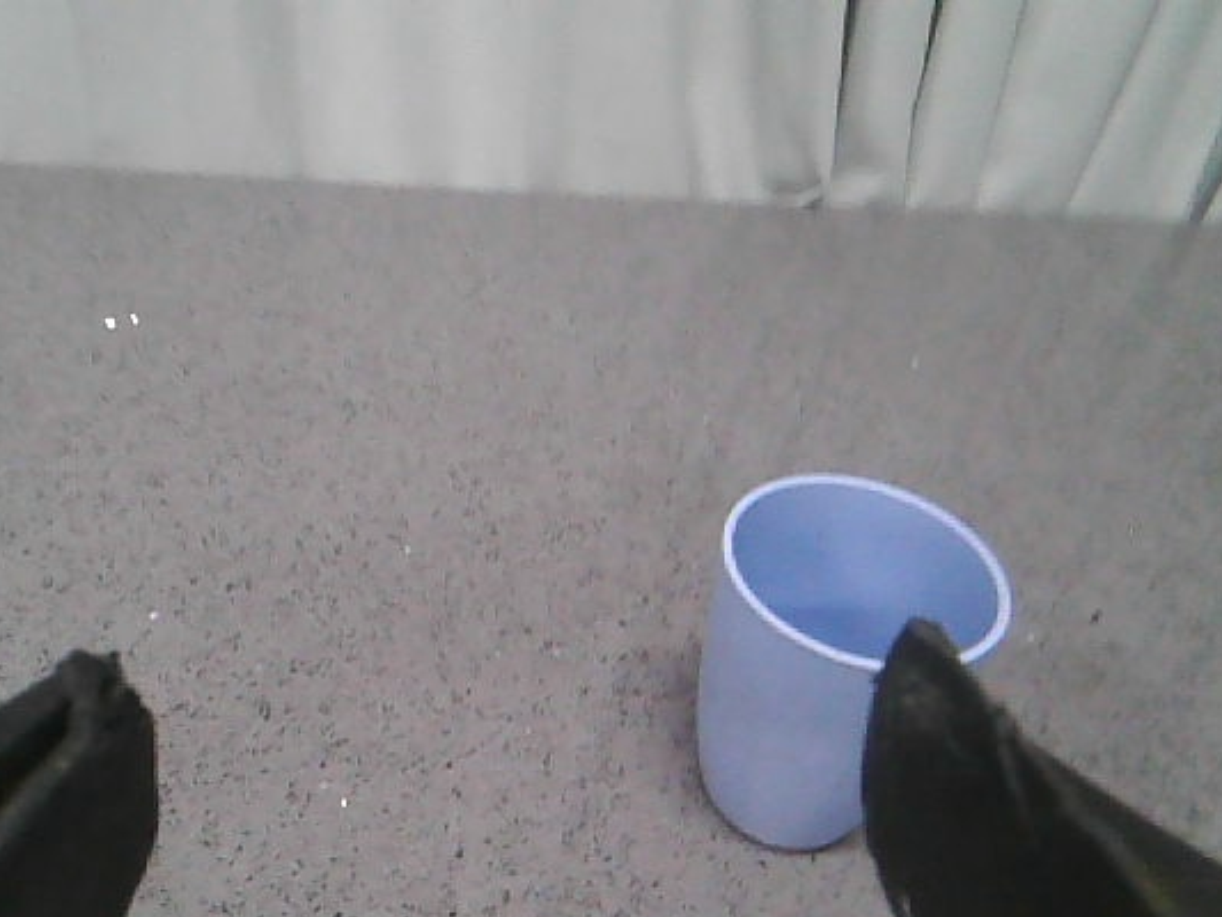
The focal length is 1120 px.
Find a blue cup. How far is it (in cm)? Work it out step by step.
Location: (837, 560)
Edge pixels: (706, 783), (924, 500)
Size in pixels = √((924 − 706)² + (783 − 500)²) = 357 px
Physical size ≈ 11.4 cm
Distance from the camera = focal length × physical size ÷ size in pixels = 1120 × 11.4 ÷ 357 = 35.8 cm
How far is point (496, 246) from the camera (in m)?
0.668
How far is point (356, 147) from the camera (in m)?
0.711
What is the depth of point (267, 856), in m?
0.347
